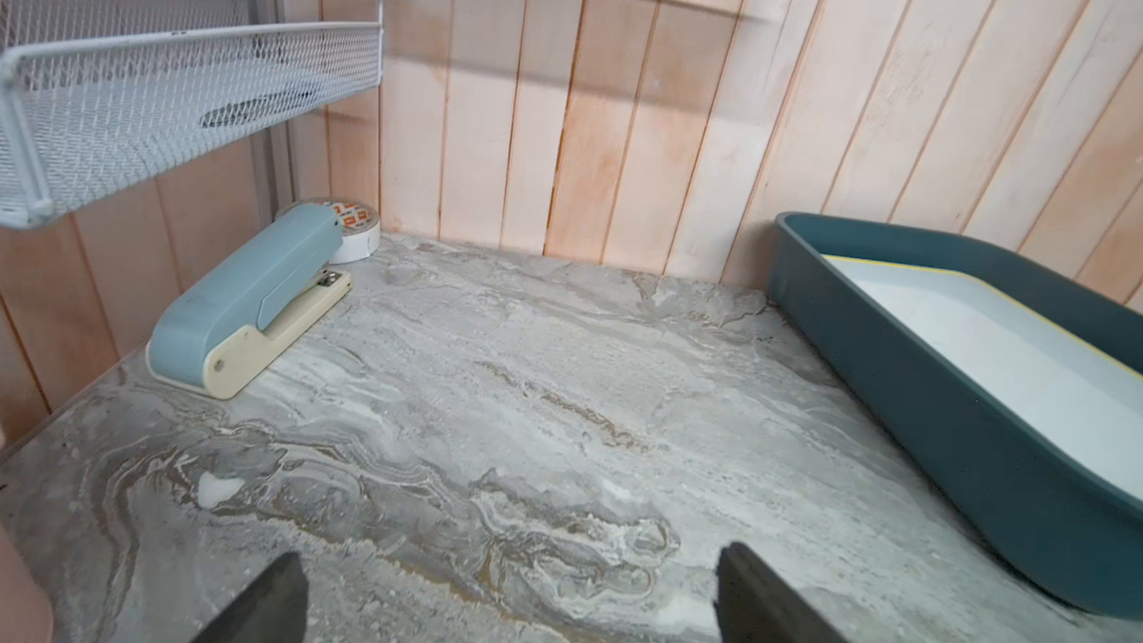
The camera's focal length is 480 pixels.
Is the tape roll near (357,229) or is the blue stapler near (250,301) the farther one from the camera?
The tape roll
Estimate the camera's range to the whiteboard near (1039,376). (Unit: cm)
36.3 cm
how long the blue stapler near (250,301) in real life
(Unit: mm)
149 mm
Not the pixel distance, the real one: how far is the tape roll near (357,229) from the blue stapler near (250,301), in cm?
16.5 cm
